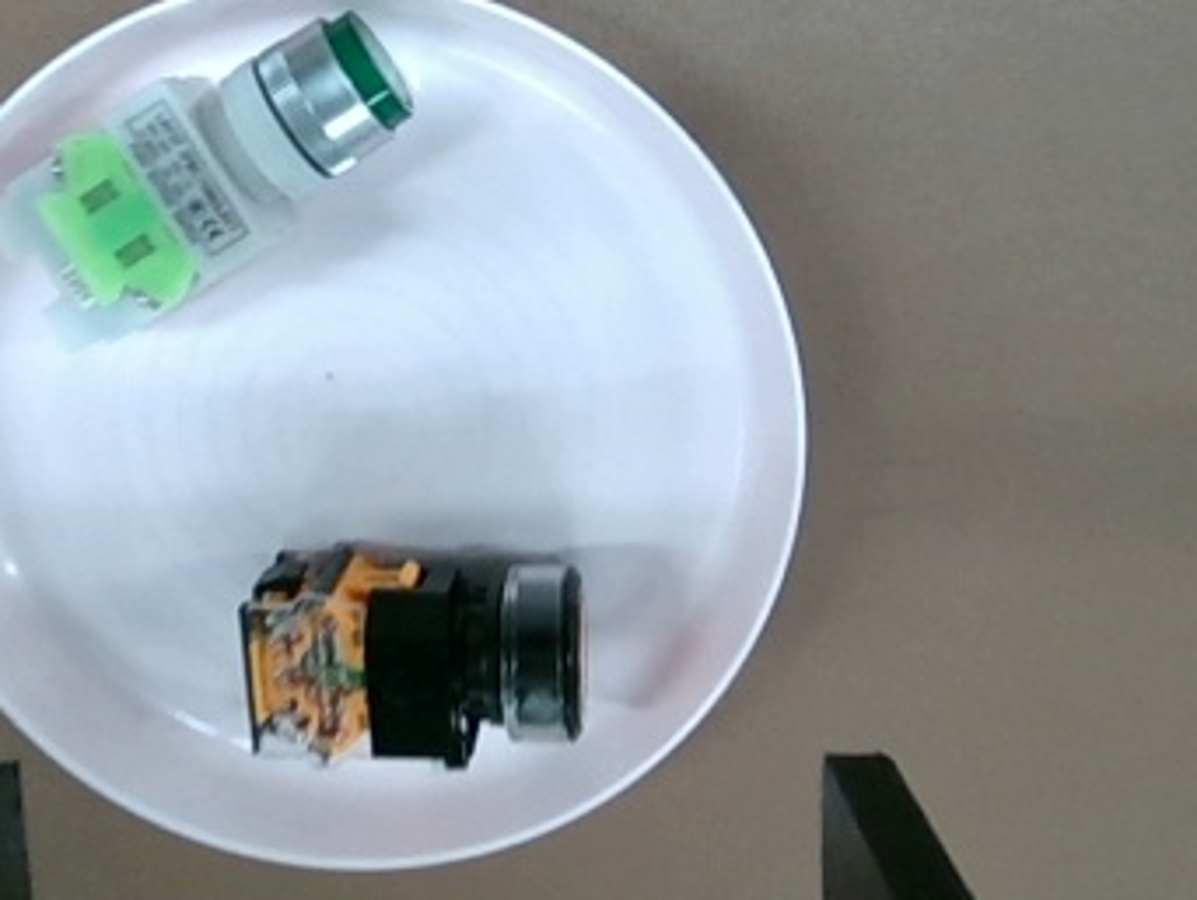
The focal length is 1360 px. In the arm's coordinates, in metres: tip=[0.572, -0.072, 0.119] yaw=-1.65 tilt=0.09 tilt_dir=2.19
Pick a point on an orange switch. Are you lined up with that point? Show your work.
Orange switch: at (414, 656)
Going straight down, the gripper lands at: (495, 469)
Gap right in the image: about -0.015 m
Gap up in the image: about -0.028 m
Image right, in the arm's axes = (cos(yaw), sin(yaw)) = (cos(-1.65), sin(-1.65)) = (-0.079, -0.997)
Image up, in the arm's axes = (-sin(yaw), cos(yaw)) = (0.997, -0.079)
Move = gap right * image right + gap up * image up = -0.015 * (-0.079, -0.997) + (-0.028) * (0.997, -0.079) = (-0.027, 0.017) m
Target = tip + move = (0.572, -0.072) + (-0.027, 0.017) = (0.545, -0.055) m
Distance to move = sqrt((-0.027)^2 + 0.017^2) = 0.032 m
Lined up (within 0.02 m)? 0.032 >= 0.02, so no
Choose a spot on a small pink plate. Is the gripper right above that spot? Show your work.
Small pink plate: at (736, 320)
Going straight down, the gripper lands at: (495, 469)
Gap right in the image: about 0.048 m
Gap up in the image: about 0.034 m
Image right, in the arm's axes = (cos(yaw), sin(yaw)) = (cos(-1.65), sin(-1.65)) = (-0.079, -0.997)
Image up, in the arm's axes = (-sin(yaw), cos(yaw)) = (0.997, -0.079)
Move = gap right * image right + gap up * image up = 0.048 * (-0.079, -0.997) + 0.034 * (0.997, -0.079) = (0.030, -0.051) m
Target = tip + move = (0.572, -0.072) + (0.030, -0.051) = (0.602, -0.123) m
Distance to move = sqrt(0.030^2 + (-0.051)^2) = 0.059 m
Lined up (within 0.02 m)? 0.059 >= 0.02, so no
